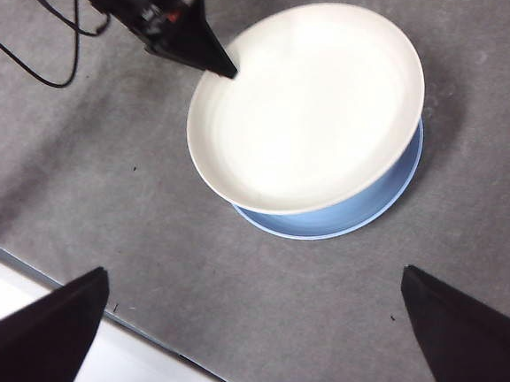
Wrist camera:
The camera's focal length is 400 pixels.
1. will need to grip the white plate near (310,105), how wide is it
I'd say 20.3 cm.
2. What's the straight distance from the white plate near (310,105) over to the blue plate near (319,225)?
Approximately 11.1 cm.
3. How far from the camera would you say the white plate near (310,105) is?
It's roughly 37.0 cm from the lens.
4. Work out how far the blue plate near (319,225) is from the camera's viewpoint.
About 36.6 cm.
